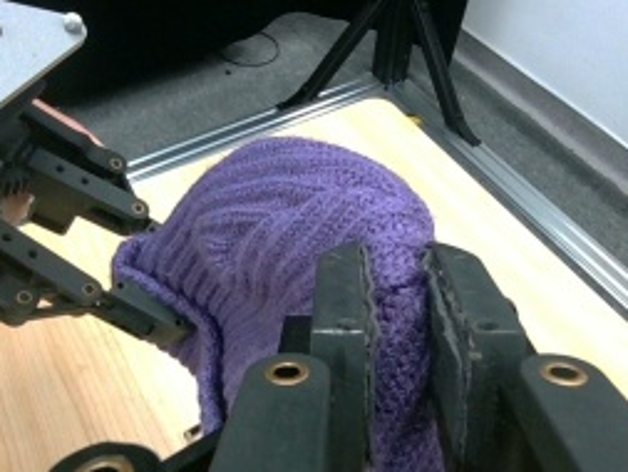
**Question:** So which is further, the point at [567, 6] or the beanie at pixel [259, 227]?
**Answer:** The point at [567, 6]

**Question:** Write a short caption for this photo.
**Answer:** Robot grippers holding a purple knitted item

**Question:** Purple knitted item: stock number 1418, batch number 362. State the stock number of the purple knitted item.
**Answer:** 1418

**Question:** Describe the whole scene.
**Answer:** Two dark robotic grippers hold a purple ribbed knit item, which looks like a hat, above a light wooden tabletop. Metal rails run along the table's edges, with black supports at the far corner. Beyond the table are a grey floor, a dark covering and a pale wall.

